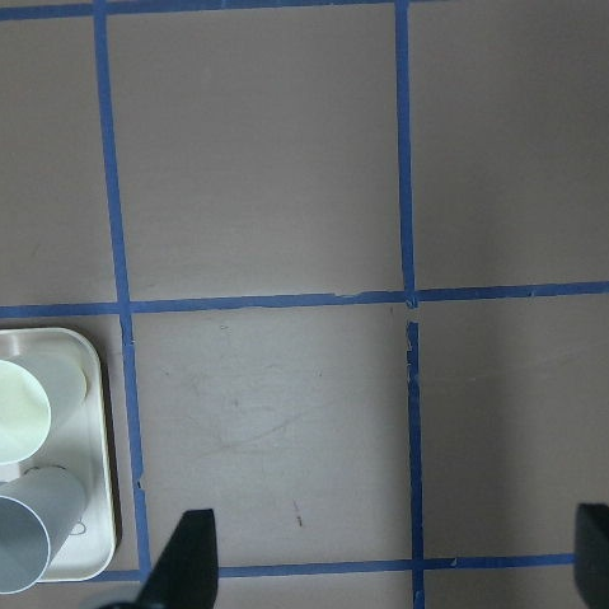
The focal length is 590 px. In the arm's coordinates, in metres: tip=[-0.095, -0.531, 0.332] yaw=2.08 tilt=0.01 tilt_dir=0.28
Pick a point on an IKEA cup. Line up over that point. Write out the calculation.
IKEA cup: pixel (8, 533)
Where the gripper would land: (362, 329)
Gap right in the image ~ -0.280 m
Gap up in the image ~ -0.151 m
Image right, in the arm's axes = (cos(yaw), sin(yaw)) = (cos(2.08), sin(2.08)) = (-0.487, 0.873)
Image up, in the arm's axes = (-sin(yaw), cos(yaw)) = (-0.873, -0.487)
Move = gap right * image right + gap up * image up = -0.280 * (-0.487, 0.873) + (-0.151) * (-0.873, -0.487) = (0.268, -0.171) m
New position = tip + move = (-0.095, -0.531) + (0.268, -0.171) = (0.173, -0.702) m
Distance to move = sqrt(0.268**2 + (-0.171)**2) = 0.318 m
Lined up already (within 0.02 m)? 0.318 >= 0.02, so no
